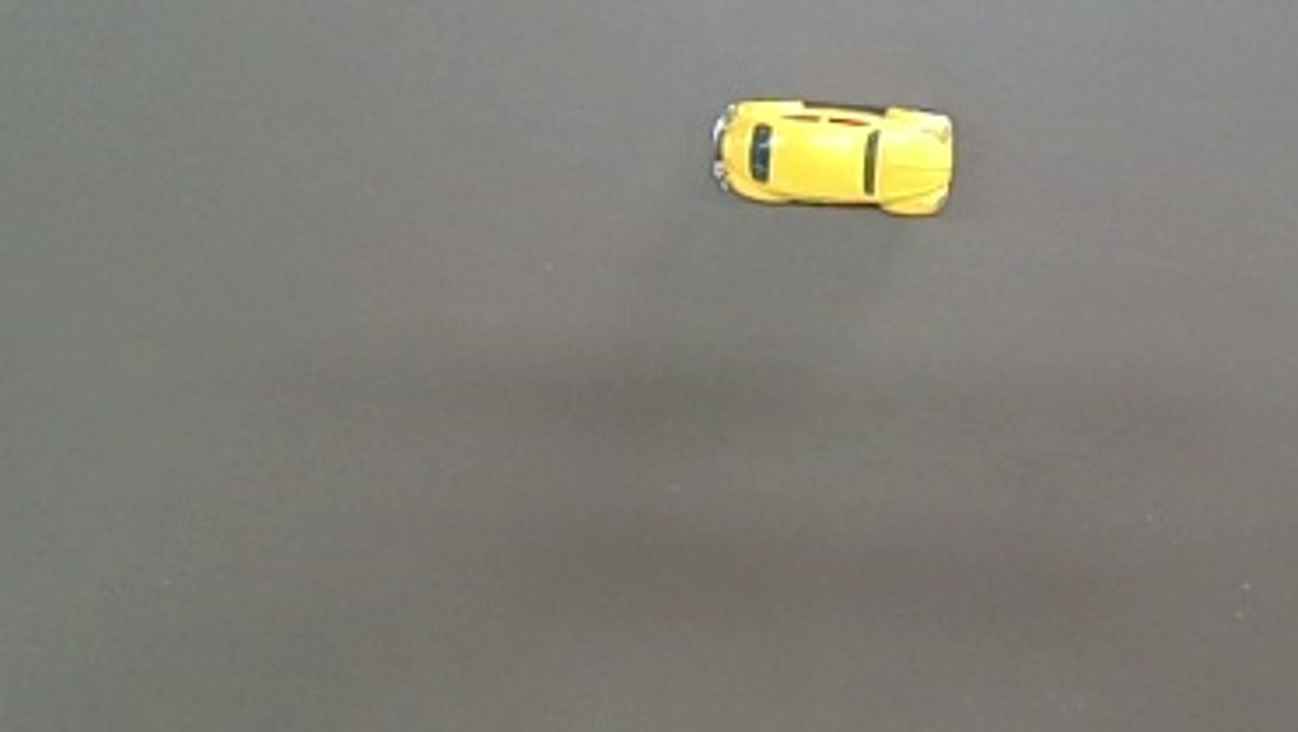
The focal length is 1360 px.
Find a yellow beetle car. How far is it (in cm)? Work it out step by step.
Location: (781, 152)
Edge pixels: (717, 147), (950, 165)
Size in the image = √((950 − 717)² + (165 − 147)²) = 234 px
Real size ≈ 10.7 cm
Distance = focal length × real size ÷ size in the image = 1360 × 10.7 ÷ 234 = 62.2 cm
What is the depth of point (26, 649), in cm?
71.3
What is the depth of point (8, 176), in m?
0.658
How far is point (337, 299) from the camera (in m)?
0.665
